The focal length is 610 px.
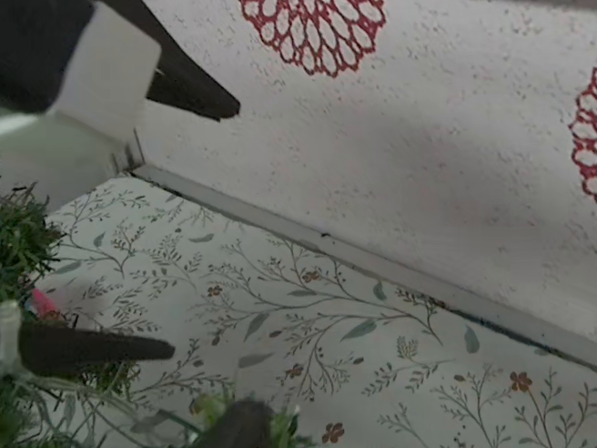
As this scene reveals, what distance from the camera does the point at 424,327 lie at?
0.56 metres

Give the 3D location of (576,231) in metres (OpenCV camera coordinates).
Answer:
(0.233, 0.010, 0.489)

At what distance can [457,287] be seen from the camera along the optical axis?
592 millimetres

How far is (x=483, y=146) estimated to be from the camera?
515 millimetres

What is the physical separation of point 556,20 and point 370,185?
28.4 centimetres

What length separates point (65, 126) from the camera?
6.50 inches

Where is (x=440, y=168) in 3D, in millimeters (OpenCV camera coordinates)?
(132, -47, 567)

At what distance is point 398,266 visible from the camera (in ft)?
2.09

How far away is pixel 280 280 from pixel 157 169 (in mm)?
346

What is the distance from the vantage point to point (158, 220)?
2.630ft

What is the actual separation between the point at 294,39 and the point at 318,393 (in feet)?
1.01

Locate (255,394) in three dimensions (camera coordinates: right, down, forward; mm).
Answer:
(-26, 123, 556)

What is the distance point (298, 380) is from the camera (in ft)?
1.82

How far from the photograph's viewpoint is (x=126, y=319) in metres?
0.67

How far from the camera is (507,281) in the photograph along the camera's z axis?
57.4 centimetres
